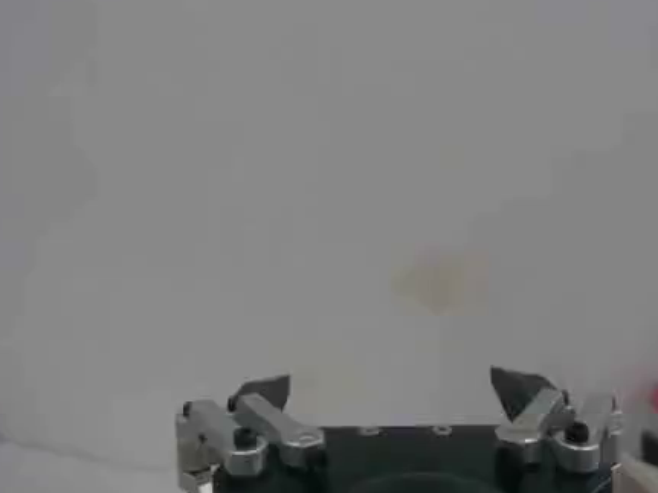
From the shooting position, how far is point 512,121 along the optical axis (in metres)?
0.629

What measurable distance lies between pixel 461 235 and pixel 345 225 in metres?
0.151

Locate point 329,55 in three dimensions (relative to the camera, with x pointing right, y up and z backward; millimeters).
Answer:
(1, 237, -630)

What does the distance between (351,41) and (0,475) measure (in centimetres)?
65.8

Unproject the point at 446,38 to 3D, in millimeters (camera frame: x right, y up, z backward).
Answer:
(150, 262, -626)

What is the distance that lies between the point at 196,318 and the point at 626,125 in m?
0.616

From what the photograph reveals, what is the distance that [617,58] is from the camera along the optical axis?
24.61 inches

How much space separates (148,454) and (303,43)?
56.1cm

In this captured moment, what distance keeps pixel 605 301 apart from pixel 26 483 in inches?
29.35

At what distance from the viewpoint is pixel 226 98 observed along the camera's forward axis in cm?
63.5

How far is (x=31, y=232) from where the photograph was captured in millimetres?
654

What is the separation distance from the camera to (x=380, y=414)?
25.65 inches

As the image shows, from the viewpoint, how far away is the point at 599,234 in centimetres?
63.6

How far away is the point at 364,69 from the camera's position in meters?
0.630

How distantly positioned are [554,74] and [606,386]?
0.425 m

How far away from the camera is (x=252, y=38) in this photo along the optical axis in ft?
2.067

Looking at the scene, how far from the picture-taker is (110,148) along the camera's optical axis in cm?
64.3

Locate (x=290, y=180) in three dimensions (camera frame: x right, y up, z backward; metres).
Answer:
(-0.047, 0.082, -0.638)
